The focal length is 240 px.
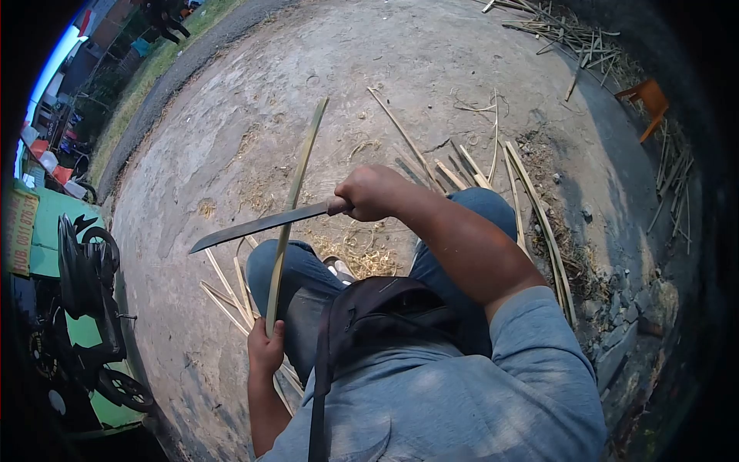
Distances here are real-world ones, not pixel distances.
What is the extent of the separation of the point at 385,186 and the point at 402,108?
0.712 meters

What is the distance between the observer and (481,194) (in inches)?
14.59

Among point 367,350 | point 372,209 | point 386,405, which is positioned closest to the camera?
point 386,405

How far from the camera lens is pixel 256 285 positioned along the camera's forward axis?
1.384ft

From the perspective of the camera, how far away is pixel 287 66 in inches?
42.11

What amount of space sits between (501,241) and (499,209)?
0.346 ft

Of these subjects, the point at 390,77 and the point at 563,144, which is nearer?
the point at 563,144

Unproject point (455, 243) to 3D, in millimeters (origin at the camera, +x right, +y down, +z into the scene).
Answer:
(108, 10, 292)

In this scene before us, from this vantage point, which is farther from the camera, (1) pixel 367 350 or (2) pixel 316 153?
(2) pixel 316 153

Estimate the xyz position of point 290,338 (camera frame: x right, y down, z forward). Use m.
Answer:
(-0.156, 0.199, 0.410)

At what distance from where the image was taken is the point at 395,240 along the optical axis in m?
0.789

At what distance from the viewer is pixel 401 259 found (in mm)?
773

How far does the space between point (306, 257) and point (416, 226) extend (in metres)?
0.251

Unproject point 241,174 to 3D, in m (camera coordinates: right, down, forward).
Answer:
(-0.583, -0.276, 0.928)

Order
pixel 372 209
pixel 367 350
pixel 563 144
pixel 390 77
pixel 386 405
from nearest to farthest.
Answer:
pixel 386 405 → pixel 367 350 → pixel 372 209 → pixel 563 144 → pixel 390 77

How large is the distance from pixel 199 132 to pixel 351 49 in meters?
1.031

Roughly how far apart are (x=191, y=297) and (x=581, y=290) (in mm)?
1656

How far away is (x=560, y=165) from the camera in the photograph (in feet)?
2.369

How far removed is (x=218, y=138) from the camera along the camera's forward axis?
1012 millimetres

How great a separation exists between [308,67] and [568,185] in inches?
55.41

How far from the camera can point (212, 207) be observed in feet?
3.013

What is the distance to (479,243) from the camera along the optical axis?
275mm
